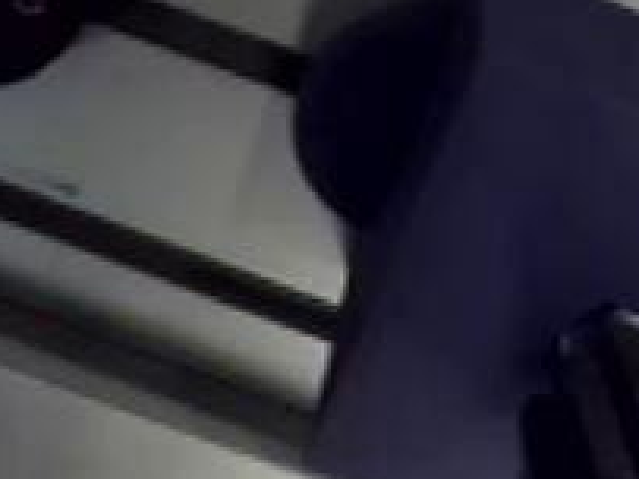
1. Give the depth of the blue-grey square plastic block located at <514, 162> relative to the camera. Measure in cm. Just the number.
16.7
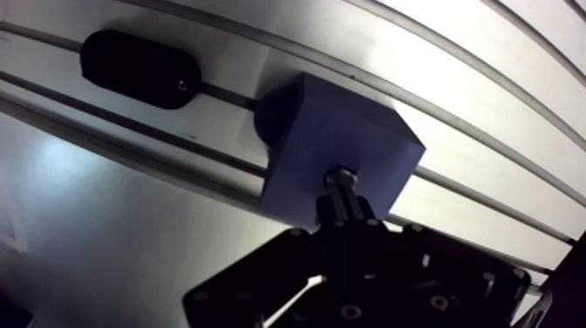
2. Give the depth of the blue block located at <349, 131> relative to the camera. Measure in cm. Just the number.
17.4
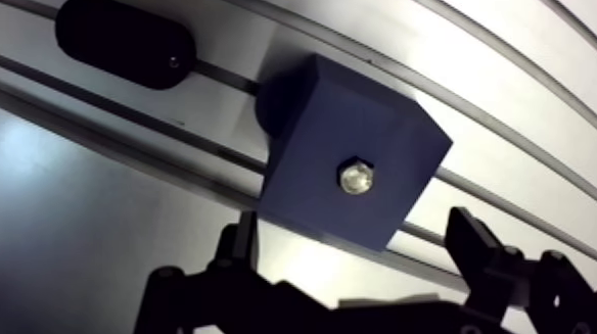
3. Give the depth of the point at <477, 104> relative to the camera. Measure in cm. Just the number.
24.6
